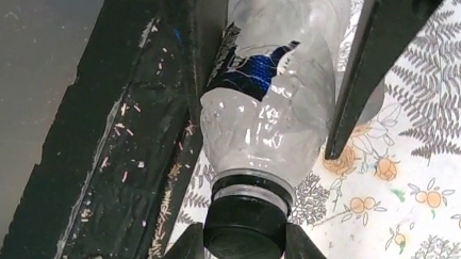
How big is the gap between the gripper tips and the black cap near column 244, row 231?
12 mm.
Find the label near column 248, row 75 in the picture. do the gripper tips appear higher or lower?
Lower.
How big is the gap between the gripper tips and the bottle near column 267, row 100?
49 mm.
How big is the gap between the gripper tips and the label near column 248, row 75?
58 mm.
